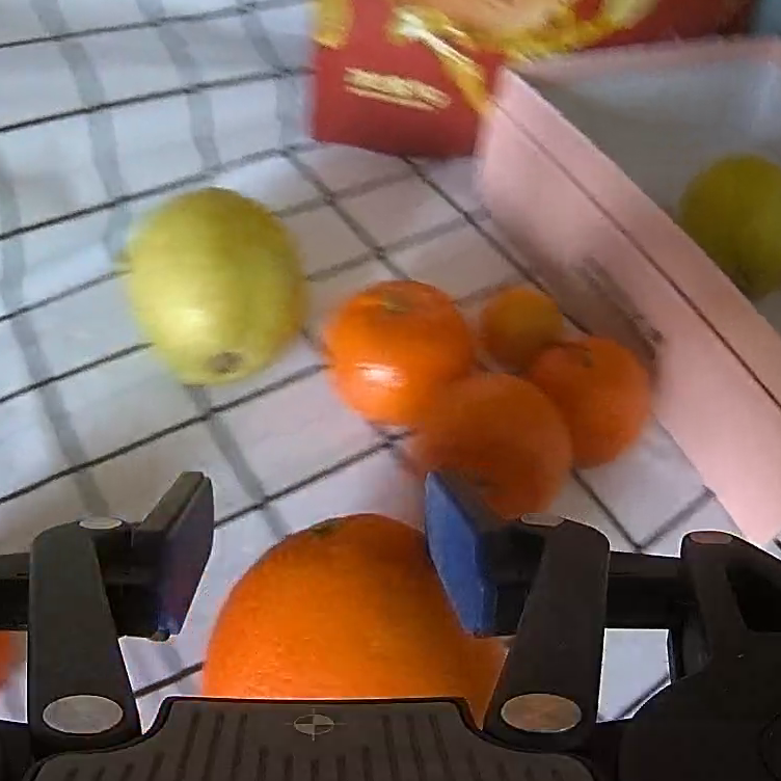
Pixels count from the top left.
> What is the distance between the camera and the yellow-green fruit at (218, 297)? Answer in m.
0.230 m
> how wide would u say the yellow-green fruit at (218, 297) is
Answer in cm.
5.4 cm
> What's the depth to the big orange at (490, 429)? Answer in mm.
206 mm
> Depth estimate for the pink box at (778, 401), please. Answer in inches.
7.9 in
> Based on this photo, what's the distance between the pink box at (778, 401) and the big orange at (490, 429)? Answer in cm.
9.1 cm
